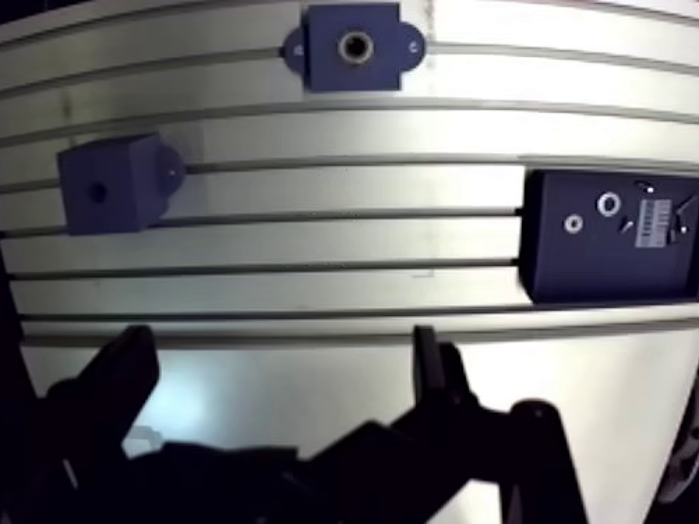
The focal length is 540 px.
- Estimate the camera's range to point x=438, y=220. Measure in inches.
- 19.1 in or so.
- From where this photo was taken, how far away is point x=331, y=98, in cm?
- I'd say 45.3 cm.
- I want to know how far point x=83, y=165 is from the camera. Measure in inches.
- About 15.9 in.
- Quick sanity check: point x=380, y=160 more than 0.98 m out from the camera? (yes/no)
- No
